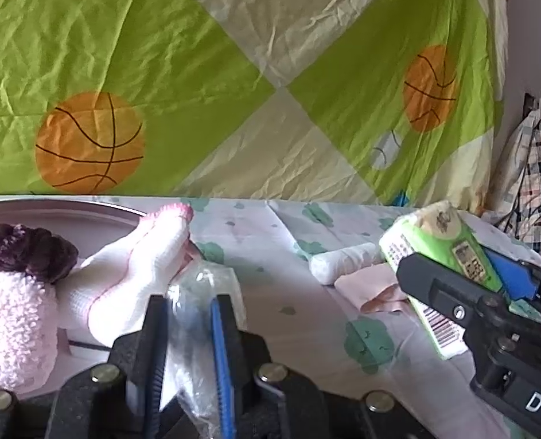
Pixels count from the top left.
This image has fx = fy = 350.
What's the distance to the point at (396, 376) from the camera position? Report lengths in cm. Estimated at 23.5 centimeters.
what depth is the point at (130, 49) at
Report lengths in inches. Maybe 14.1 inches.
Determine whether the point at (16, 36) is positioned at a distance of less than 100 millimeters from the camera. Nope.
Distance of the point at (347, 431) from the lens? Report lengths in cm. The camera is 7.1 centimeters from the point at (347, 431).
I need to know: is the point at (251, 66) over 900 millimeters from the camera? Nope.
